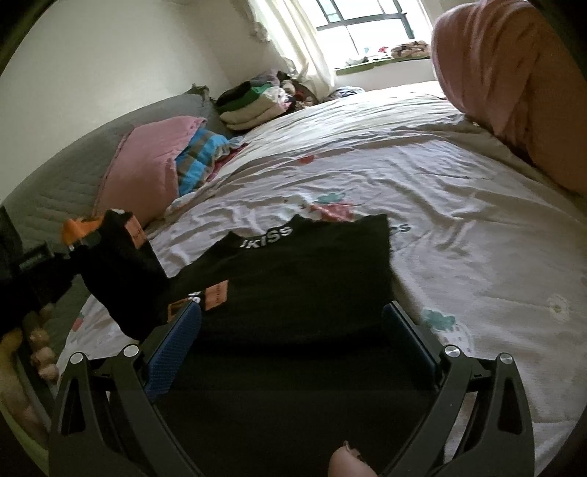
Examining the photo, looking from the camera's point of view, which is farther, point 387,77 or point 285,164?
point 387,77

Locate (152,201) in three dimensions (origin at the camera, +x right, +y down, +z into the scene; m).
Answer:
(-0.485, -0.140, 0.675)

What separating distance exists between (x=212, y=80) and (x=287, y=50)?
903 mm

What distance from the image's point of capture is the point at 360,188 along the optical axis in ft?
1.283

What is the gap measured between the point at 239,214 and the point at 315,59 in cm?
226.1

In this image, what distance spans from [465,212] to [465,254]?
74 mm

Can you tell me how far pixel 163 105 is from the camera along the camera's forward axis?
1.191 metres

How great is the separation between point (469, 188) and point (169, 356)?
0.405 m

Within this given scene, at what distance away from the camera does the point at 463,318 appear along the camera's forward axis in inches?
6.16

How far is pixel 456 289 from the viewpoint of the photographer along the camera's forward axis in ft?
0.600

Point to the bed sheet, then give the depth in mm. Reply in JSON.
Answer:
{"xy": [459, 206], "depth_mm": 255}

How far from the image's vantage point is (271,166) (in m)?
0.644

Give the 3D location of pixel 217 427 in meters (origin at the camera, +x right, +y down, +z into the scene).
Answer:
(-0.072, 0.180, 0.154)

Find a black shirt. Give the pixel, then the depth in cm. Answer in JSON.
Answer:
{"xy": [301, 279], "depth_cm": 28.3}

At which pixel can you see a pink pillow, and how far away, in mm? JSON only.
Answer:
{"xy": [147, 173], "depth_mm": 659}

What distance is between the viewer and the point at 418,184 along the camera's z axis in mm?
329

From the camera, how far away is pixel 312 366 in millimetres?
189

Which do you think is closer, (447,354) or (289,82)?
(447,354)

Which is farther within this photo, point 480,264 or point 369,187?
point 369,187

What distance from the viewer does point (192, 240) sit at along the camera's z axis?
516 mm
